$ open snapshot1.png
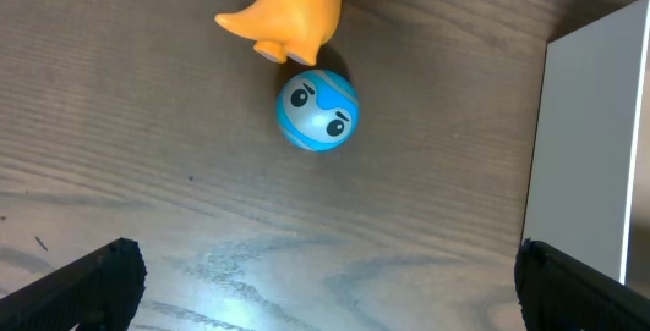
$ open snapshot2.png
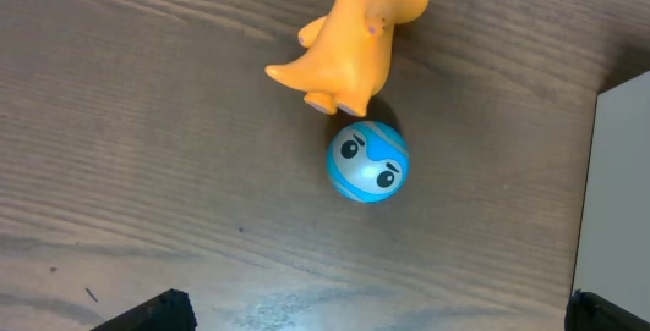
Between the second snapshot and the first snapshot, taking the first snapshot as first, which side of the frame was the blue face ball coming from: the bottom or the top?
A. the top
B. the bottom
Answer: A. the top
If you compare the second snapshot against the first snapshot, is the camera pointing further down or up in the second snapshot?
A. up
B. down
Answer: A. up
